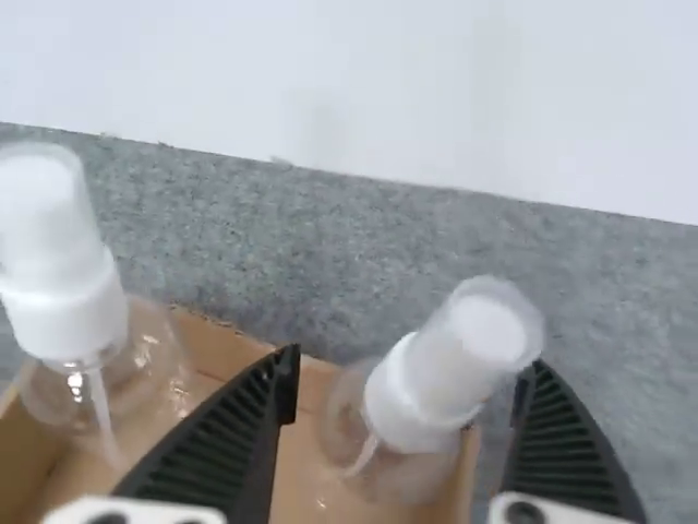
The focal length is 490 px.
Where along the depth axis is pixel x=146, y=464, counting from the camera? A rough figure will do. 8 cm
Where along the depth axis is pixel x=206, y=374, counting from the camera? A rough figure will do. 27 cm
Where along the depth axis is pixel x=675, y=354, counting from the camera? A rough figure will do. 33 cm
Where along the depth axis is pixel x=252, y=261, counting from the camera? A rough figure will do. 34 cm
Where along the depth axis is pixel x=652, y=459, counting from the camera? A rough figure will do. 29 cm
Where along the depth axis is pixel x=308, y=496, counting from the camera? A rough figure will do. 27 cm
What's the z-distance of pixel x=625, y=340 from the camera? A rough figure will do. 33 cm
